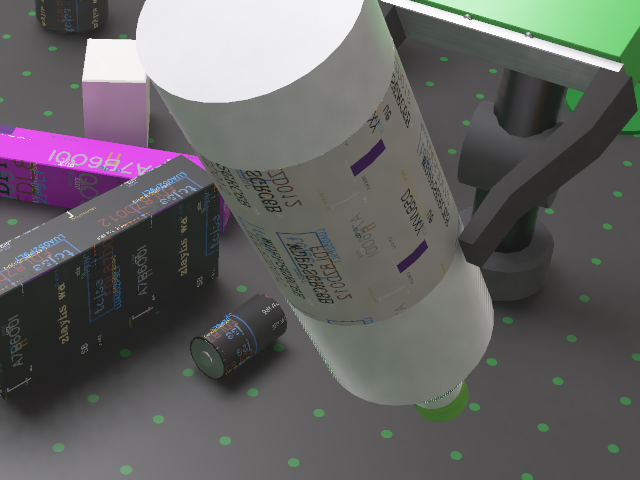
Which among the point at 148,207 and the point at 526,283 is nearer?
the point at 148,207

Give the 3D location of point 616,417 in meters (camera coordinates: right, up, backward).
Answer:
(0.196, -0.118, -0.893)

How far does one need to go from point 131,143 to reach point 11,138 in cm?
9.8

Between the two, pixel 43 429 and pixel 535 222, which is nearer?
pixel 43 429

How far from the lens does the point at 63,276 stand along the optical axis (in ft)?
2.787

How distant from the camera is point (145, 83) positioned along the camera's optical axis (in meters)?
1.043

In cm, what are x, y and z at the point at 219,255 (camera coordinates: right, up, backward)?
(-7.4, -1.1, -99.6)

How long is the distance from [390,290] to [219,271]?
1.405 ft

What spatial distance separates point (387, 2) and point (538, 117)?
0.262 metres

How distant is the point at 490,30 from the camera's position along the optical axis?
2.098 ft

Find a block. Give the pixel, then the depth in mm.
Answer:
(115, 93), 1047 mm

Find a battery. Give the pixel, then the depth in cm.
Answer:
[238,336], 88.6 cm

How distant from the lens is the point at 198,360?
0.895 meters

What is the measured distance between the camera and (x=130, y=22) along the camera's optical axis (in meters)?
1.249

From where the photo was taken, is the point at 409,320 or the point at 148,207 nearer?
the point at 409,320

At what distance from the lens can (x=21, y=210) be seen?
1.021 m

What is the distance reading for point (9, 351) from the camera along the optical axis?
0.846 metres

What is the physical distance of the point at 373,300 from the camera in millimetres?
568

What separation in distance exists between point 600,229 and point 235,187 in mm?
593
